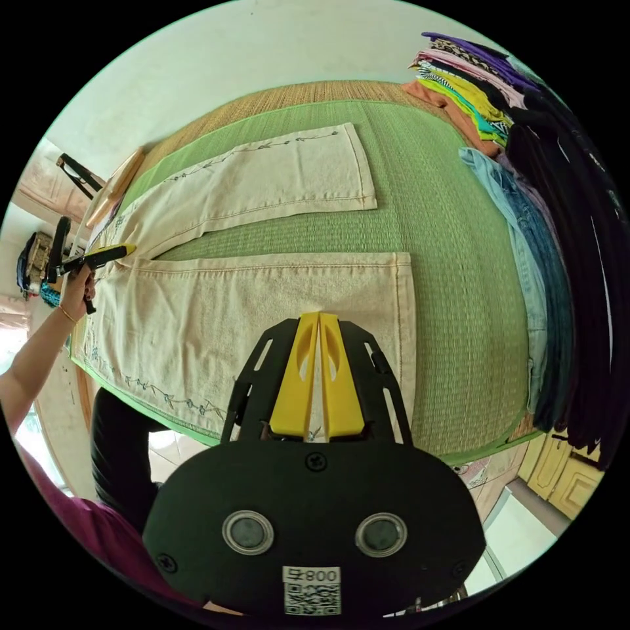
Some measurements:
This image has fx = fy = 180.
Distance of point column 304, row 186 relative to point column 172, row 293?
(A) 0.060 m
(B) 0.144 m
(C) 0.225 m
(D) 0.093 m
(C) 0.225 m
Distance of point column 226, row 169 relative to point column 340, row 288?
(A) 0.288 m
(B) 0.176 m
(A) 0.288 m
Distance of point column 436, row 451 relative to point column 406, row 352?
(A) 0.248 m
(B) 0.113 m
(B) 0.113 m
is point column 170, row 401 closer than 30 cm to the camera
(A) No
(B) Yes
(B) Yes
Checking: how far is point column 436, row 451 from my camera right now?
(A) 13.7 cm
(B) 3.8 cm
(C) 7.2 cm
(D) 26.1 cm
(A) 13.7 cm
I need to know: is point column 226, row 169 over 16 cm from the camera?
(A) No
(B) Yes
(B) Yes
